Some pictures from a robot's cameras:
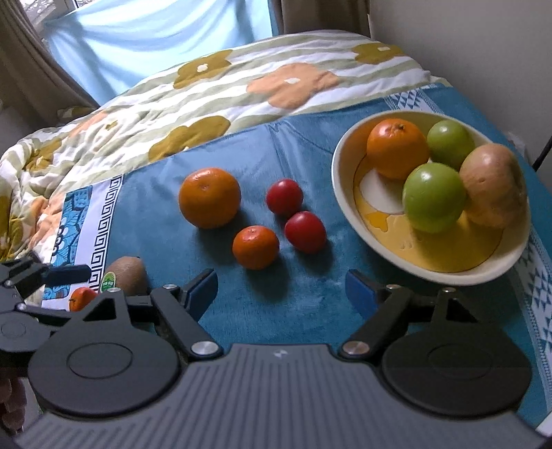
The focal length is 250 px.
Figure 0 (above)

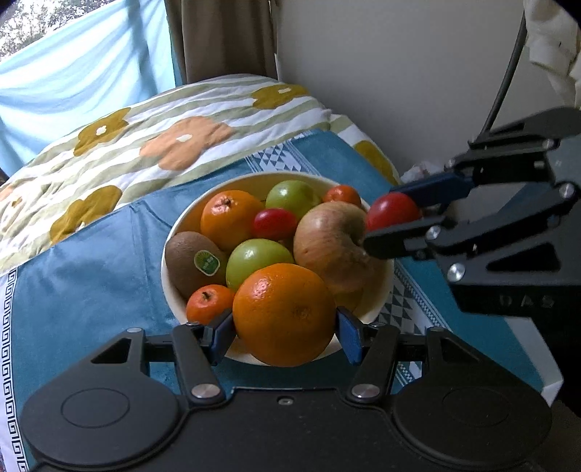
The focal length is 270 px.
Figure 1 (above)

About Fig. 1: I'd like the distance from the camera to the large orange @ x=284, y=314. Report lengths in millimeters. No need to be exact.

121 mm

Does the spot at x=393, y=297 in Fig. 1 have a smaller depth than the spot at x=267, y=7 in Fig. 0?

Yes

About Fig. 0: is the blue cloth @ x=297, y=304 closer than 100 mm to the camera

No

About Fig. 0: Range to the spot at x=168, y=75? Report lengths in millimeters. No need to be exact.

977 mm

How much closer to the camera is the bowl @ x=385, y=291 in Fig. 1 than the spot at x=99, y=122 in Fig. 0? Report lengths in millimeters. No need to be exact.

644 mm

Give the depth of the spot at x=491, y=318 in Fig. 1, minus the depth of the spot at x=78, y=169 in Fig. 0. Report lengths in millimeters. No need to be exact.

-541 mm

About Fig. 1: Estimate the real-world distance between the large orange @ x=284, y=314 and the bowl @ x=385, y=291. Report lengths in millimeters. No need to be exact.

109 mm

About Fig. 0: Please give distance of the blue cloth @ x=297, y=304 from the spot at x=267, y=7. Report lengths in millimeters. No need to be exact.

1551 mm

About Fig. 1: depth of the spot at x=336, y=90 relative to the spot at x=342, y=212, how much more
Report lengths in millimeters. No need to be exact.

753 mm

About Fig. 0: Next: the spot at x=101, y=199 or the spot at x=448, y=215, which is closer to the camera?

The spot at x=448, y=215

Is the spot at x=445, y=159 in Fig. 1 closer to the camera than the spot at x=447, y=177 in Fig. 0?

No

